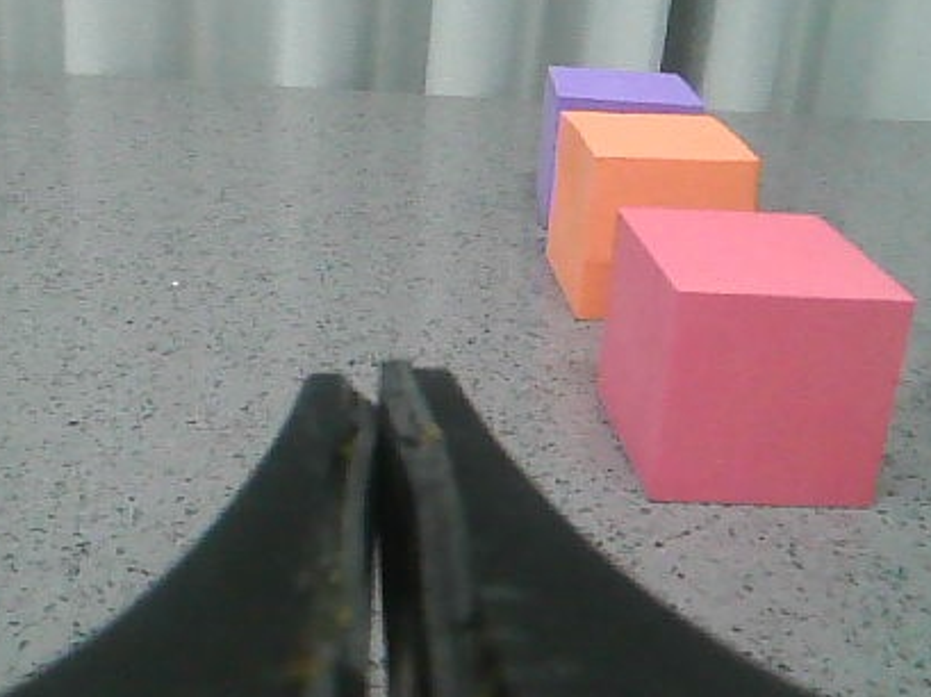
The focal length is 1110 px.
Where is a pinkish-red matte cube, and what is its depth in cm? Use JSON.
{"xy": [752, 354], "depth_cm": 28.0}
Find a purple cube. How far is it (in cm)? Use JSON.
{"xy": [577, 87], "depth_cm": 48.0}
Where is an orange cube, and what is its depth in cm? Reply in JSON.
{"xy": [622, 160], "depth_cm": 37.9}
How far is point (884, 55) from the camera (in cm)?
71.9
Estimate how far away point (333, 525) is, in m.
0.086
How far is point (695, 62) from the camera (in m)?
0.722
